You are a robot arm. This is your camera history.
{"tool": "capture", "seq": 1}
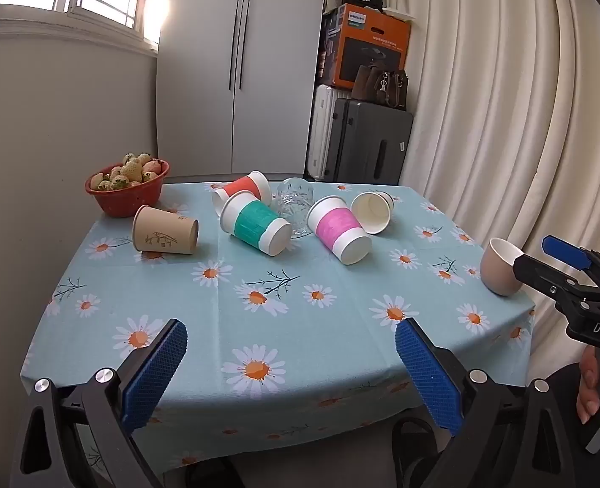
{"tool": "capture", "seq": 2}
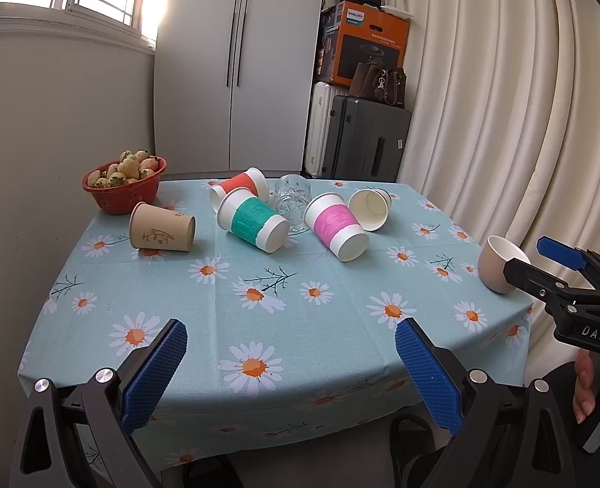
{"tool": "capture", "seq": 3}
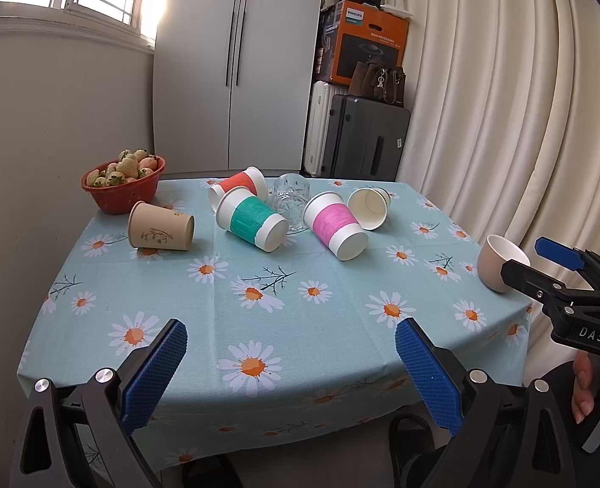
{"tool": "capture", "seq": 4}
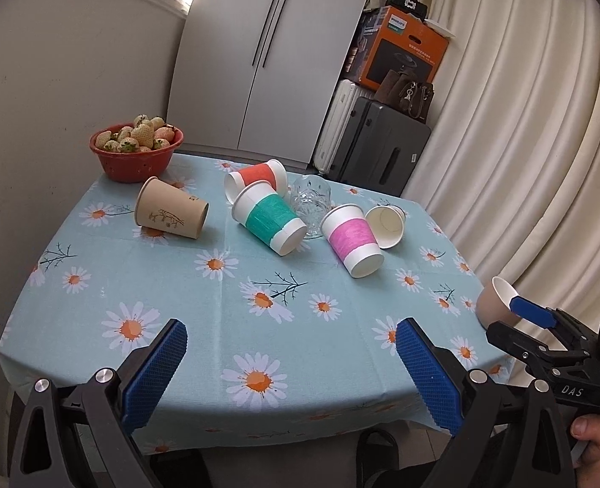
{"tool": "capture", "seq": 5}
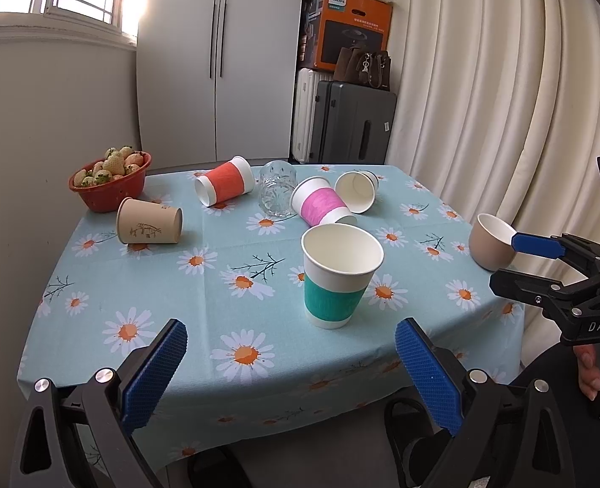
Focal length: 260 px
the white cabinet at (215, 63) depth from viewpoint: 123.9 cm.
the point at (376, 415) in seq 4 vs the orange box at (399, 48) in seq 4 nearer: The point at (376, 415) in seq 4.
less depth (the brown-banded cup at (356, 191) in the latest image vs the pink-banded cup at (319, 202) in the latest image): The pink-banded cup.
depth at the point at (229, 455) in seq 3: 42.9 cm.
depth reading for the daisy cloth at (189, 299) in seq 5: 27.7 cm.
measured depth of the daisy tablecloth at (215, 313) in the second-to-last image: 26.1 cm.
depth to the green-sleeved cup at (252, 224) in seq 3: 35.7 cm.
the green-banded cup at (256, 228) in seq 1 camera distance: 35.9 cm.
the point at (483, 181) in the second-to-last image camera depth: 92.6 cm.
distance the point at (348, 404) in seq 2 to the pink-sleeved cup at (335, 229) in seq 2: 23.8 cm.
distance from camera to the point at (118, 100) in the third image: 85.7 cm.
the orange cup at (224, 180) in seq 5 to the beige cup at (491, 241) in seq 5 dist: 45.6 cm.
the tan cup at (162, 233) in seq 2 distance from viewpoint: 32.2 cm.
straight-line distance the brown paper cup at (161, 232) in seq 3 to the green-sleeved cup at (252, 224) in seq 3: 12.8 cm.
